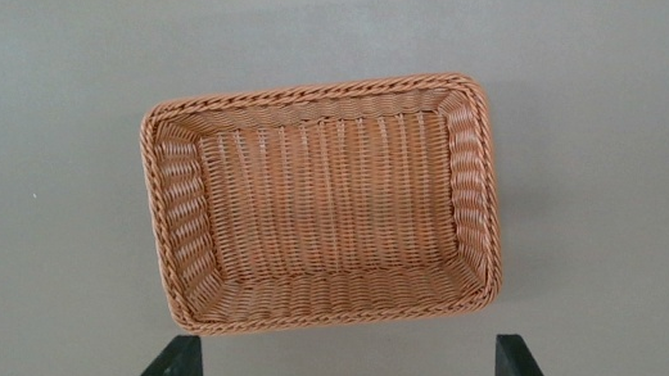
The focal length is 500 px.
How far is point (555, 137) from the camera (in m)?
0.551
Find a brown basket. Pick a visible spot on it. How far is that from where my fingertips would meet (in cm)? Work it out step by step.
Where the fingertips would meet: pixel (350, 346), depth ≈ 16.4 cm
Brown basket: pixel (312, 91), depth ≈ 48.3 cm
Ahead = object depth − fingertip depth = 48.3 − 16.4 = 31.9 cm
Right of the fingertips ≈ -5.6 cm
Down from the fingertips ≈ -12.7 cm
Straight-line distance = √(ahead² + right² + down²) = √(31.9² + (-5.6)² + (-12.7)²) = 34.8 cm
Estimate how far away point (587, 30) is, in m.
0.537
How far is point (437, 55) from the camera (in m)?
0.541
